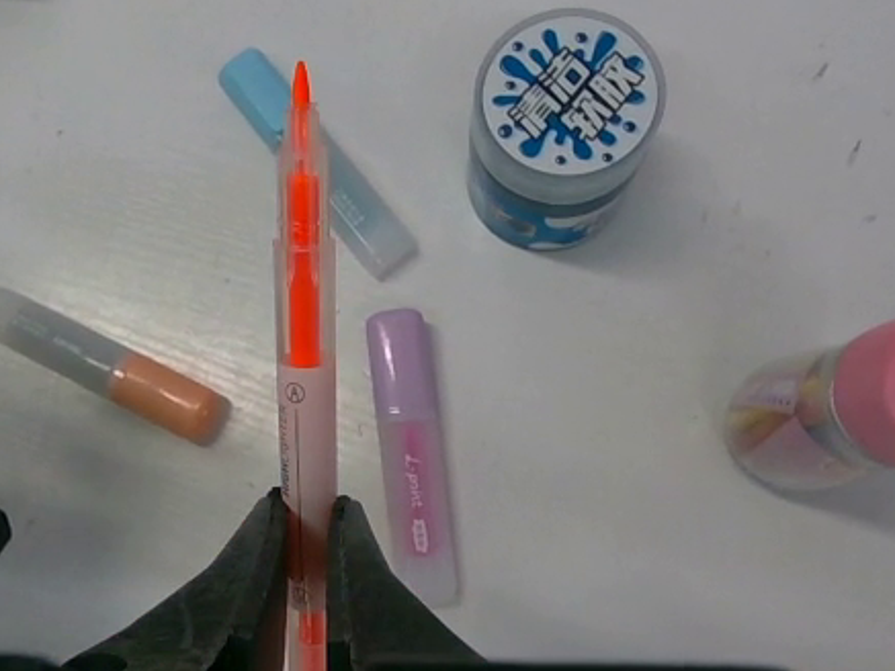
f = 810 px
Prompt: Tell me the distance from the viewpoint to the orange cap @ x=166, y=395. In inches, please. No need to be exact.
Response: about 13 in

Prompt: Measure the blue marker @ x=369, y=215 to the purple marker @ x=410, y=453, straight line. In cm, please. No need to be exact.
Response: about 10 cm

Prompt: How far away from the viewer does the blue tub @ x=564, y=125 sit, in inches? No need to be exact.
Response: about 11 in

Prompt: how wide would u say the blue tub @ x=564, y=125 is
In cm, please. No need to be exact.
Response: about 6 cm

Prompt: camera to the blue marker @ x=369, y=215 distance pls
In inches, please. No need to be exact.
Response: about 13 in

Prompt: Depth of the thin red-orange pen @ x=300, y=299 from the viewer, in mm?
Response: about 134 mm

